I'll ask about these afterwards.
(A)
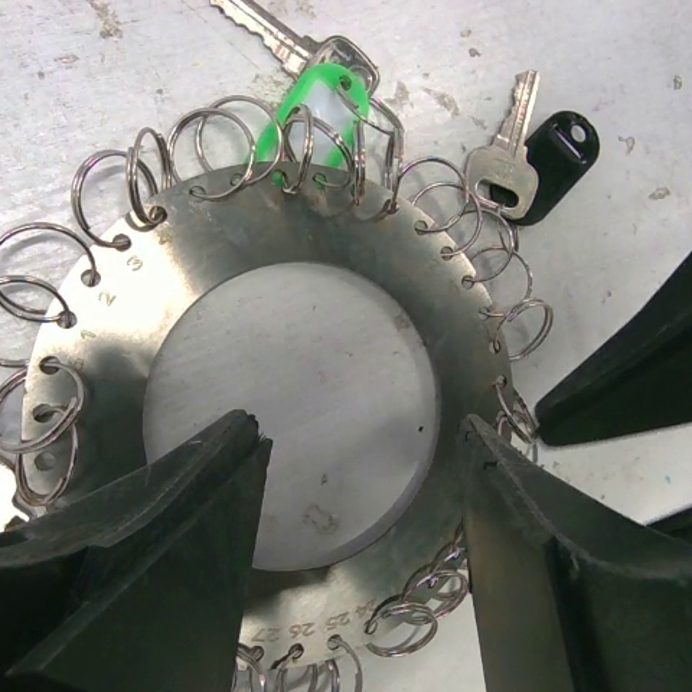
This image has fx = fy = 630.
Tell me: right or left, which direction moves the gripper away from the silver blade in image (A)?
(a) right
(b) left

b

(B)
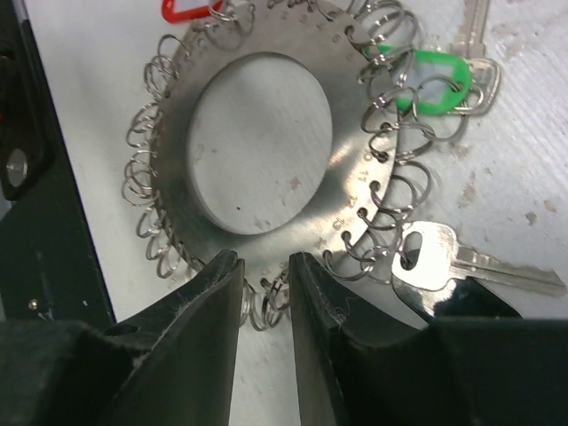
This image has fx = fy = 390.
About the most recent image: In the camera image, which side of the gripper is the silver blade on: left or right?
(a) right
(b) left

a

